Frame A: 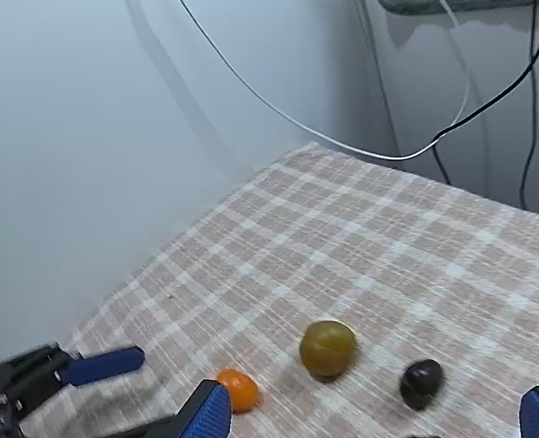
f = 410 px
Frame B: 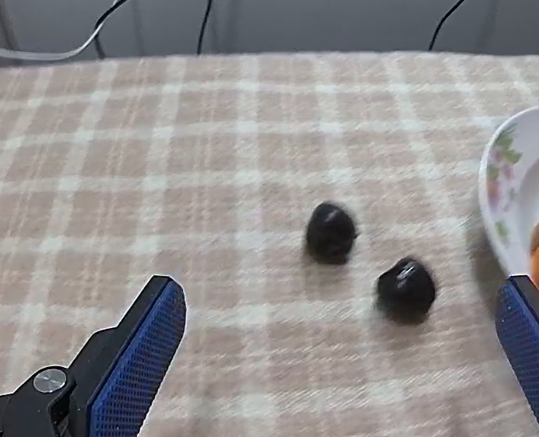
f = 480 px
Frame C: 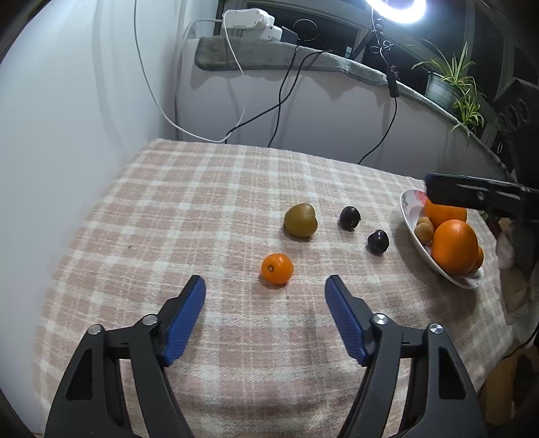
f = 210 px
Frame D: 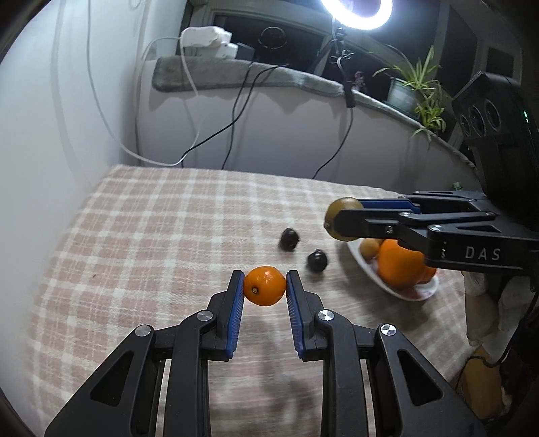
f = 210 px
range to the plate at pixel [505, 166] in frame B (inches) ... 8.4
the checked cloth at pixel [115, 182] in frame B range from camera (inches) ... 9.5
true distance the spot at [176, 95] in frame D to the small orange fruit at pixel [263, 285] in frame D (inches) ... 17.8
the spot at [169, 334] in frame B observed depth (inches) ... 4.5
